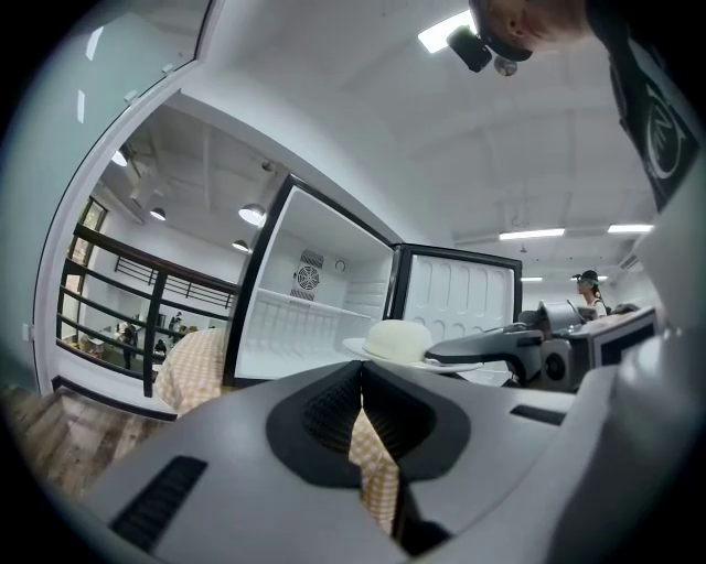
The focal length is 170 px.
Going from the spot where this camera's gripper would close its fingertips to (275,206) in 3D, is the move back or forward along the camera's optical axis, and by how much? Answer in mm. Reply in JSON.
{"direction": "forward", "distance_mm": 194}

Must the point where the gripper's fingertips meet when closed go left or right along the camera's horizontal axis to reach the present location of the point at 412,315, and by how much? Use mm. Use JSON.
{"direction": "right", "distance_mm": 158}

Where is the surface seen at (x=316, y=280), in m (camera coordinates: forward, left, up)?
(0.583, 0.141, 0.004)

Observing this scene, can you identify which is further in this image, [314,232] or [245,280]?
[314,232]

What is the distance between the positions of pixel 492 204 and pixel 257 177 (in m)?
4.606

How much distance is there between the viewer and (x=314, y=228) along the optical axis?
481 mm

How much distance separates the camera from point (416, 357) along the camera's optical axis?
14.3 centimetres

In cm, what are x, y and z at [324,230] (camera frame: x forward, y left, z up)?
(48.7, 9.3, 15.4)

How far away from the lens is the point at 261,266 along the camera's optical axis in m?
0.290

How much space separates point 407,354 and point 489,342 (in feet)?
0.253

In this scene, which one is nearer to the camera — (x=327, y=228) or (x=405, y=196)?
(x=327, y=228)

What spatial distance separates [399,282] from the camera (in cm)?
49.9

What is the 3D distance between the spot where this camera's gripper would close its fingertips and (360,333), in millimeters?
452

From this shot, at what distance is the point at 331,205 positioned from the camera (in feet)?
1.294

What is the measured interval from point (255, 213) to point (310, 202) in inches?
100.68

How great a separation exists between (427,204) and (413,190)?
1.813ft

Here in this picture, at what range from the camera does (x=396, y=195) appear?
2275 mm

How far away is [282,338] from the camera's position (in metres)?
0.505

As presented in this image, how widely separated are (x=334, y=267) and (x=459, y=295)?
1.468 feet

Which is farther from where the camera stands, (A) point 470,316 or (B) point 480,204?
(B) point 480,204

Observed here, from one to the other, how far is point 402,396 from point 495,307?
520mm

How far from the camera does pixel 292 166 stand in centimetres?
131.0

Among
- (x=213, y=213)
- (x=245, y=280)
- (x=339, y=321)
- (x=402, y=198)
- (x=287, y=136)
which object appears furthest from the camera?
(x=213, y=213)

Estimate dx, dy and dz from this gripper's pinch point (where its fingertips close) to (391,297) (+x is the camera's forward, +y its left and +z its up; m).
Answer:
(0.398, -0.102, 0.002)

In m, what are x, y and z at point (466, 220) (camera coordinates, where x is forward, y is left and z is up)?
(3.444, -2.645, 1.459)

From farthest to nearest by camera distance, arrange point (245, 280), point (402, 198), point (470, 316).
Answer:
point (402, 198) → point (470, 316) → point (245, 280)

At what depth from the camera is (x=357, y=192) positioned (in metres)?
1.708
